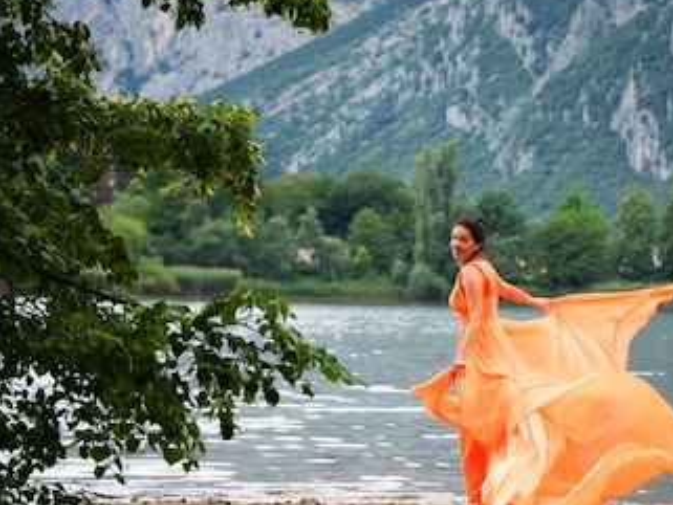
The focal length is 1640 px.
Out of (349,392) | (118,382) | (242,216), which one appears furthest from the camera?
(349,392)

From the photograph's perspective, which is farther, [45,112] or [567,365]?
[567,365]

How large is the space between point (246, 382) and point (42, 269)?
4.45 feet

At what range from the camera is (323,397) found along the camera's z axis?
42.7 meters

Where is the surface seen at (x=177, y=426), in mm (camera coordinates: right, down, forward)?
(-952, 1042, 9849)

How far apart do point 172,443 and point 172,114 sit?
232 centimetres

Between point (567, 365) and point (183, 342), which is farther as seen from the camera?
point (567, 365)

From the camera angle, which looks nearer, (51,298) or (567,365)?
(51,298)

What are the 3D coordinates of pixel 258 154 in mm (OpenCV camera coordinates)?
(-529, -674, 11307)

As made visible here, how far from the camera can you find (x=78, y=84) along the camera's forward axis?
1087 centimetres

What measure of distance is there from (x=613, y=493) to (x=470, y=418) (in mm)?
1912

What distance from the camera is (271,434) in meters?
30.9

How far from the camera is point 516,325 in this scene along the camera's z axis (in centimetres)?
1757

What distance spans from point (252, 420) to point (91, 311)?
25.3 metres

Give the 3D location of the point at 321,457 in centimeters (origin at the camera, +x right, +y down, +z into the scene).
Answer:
(-24, 332, 2645)

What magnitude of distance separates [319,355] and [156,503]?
9.40 m

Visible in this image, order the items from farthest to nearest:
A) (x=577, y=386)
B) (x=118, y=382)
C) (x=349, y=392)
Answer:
(x=349, y=392), (x=577, y=386), (x=118, y=382)

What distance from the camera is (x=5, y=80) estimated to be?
408 inches

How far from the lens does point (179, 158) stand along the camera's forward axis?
36.0 ft

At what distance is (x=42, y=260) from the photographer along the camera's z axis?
30.8ft

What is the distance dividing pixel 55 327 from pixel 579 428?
7673 mm

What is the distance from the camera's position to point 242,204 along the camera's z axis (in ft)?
37.4

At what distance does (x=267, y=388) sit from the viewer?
9.77 metres
